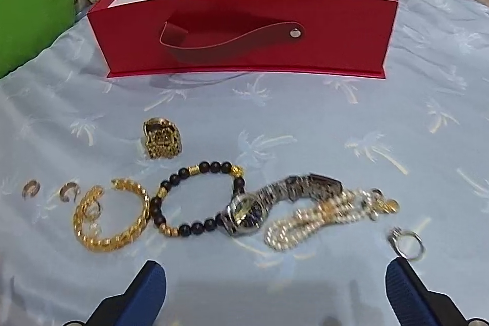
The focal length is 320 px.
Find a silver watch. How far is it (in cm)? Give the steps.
Location: (248, 210)
Opposite edges: (221, 224), (327, 177)
Size in pixels = √((327 - 221)² + (224 - 177)²) = 116 px
True size ≈ 7.7 cm
Depth = focal length × true size / size in pixels = 320 × 7.7 / 116 = 21.2 cm
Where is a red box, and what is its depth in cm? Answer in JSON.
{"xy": [296, 4], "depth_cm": 26.0}
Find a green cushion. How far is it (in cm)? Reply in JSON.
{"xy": [40, 4], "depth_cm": 39.0}
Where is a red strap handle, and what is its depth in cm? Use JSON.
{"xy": [282, 32], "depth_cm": 28.3}
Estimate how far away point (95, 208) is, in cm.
20.4
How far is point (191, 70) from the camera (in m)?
0.331
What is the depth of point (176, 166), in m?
0.233
